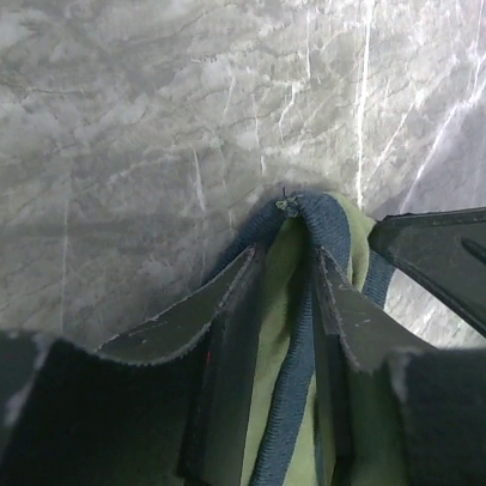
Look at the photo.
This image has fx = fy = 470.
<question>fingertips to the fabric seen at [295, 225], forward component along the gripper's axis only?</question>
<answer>1.5 cm.</answer>
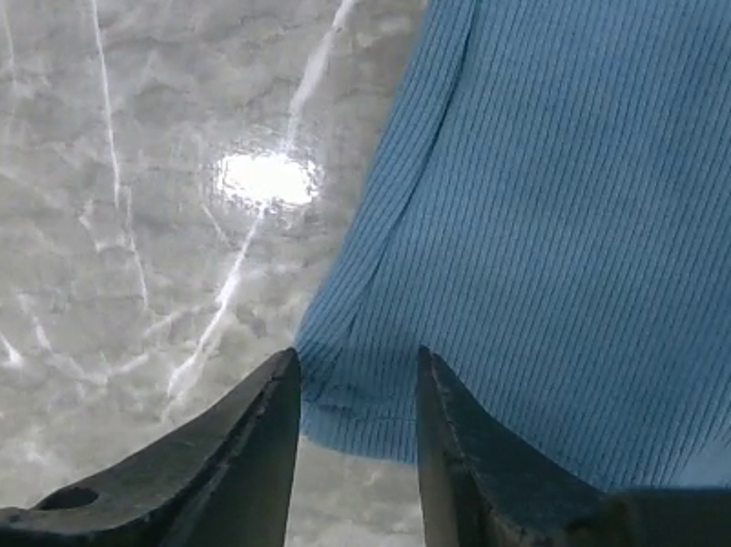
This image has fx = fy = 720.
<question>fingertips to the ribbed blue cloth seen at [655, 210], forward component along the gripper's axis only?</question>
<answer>1.2 cm.</answer>
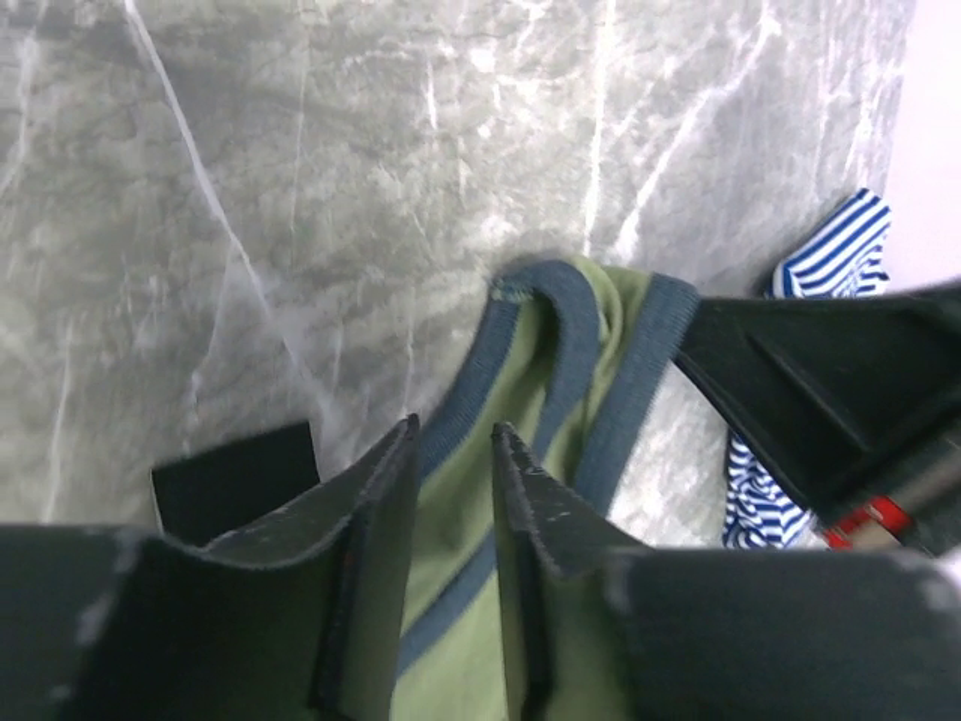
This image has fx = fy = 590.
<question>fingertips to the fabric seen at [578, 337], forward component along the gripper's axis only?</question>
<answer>4.6 cm.</answer>
